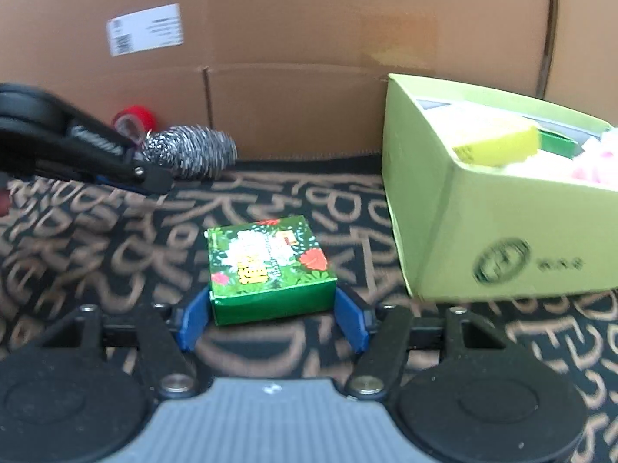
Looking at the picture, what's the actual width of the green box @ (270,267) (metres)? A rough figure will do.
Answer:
Approximately 0.05 m.
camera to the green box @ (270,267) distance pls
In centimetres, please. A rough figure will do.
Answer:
Approximately 14 cm.
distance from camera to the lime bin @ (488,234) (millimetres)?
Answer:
Approximately 130 mm.
